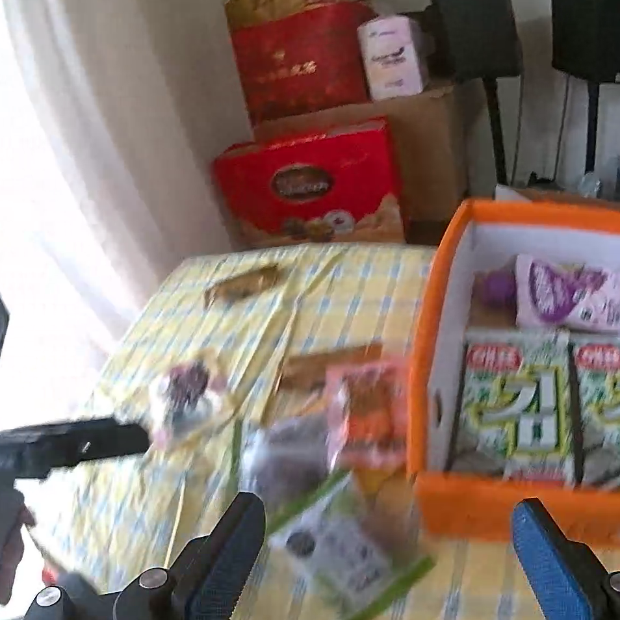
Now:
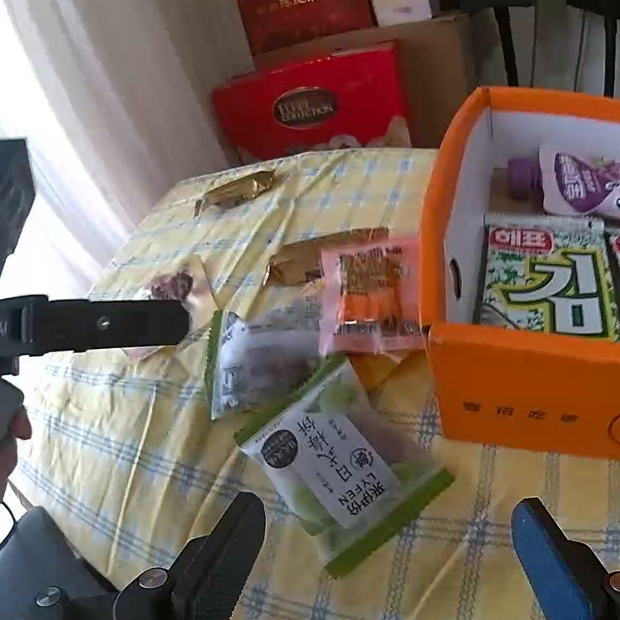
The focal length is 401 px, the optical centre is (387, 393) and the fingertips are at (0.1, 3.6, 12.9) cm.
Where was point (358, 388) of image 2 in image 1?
[360, 495]
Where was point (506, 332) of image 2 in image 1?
[473, 475]
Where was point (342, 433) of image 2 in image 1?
[349, 533]
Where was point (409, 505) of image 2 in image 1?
[400, 584]
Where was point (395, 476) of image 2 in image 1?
[389, 564]
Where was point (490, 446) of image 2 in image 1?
[463, 541]
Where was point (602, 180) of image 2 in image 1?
[571, 290]
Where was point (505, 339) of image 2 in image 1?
[467, 487]
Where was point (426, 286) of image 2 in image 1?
[413, 430]
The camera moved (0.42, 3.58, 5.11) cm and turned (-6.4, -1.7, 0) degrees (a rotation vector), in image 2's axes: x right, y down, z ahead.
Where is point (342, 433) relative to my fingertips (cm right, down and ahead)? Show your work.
Same point in image 1: (349, 533)
Lens distortion: too large to triangulate
Depth by eye ≈ 16.4 cm
Right of the camera = (x − centre x) × depth / focal length = (342 − 387) × 16.4 / 401 = -1.8 cm
Down from the camera = (y − centre y) × depth / focal length = (433 − 393) × 16.4 / 401 = 1.6 cm
Offset = (right, down, depth) − fingertips = (-1.8, 1.6, 16.4) − (0.1, 3.6, 12.9) = (-1.9, -2.0, 3.5) cm
Would closing now pinch that exact spot? no
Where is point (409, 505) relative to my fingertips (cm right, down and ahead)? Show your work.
Same point in image 1: (400, 584)
Lens distortion: too large to triangulate
Depth by eye ≈ 16.4 cm
Right of the camera = (x − centre x) × depth / focal length = (409 − 387) × 16.4 / 401 = 0.9 cm
Down from the camera = (y − centre y) × depth / focal length = (505 − 393) × 16.4 / 401 = 4.6 cm
Offset = (right, down, depth) − fingertips = (0.9, 4.6, 16.4) − (0.1, 3.6, 12.9) = (0.8, 1.0, 3.5) cm
Would closing now pinch that exact spot? no
